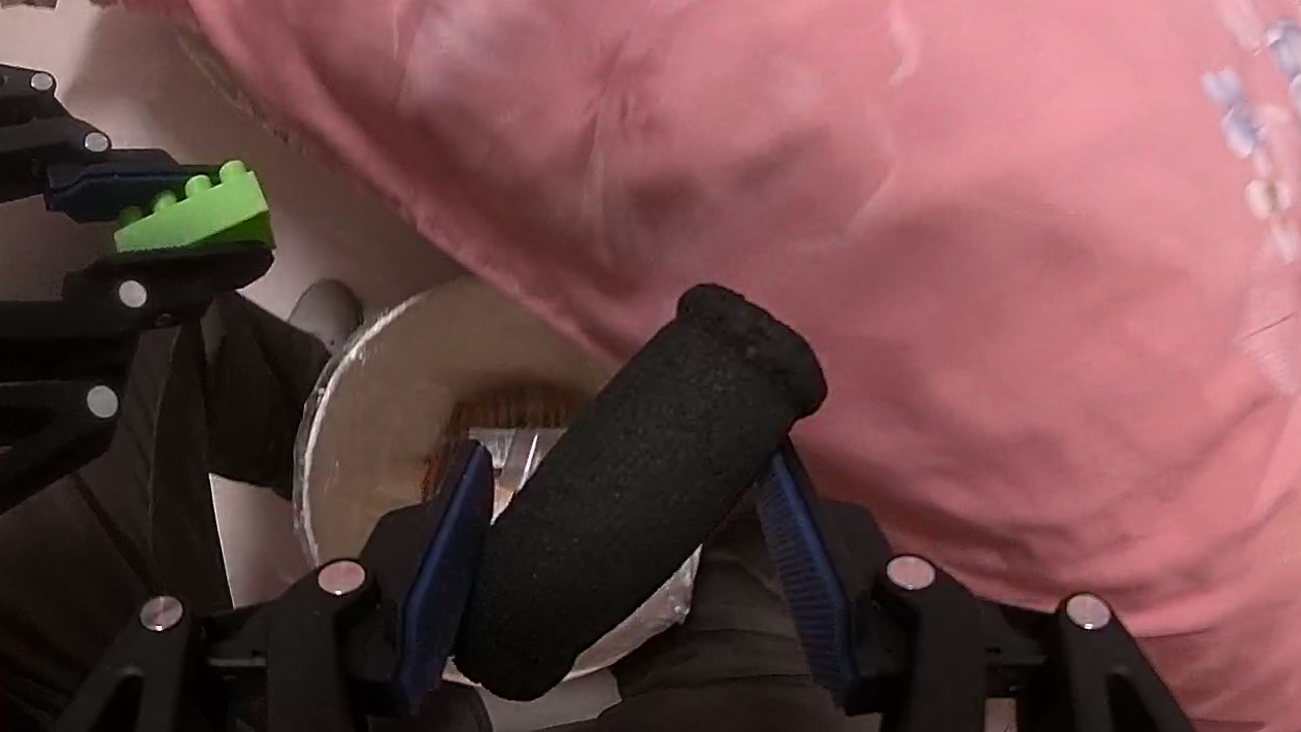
The black foam cylinder — how wide is it in reality? Round it. Spell it out. one inch
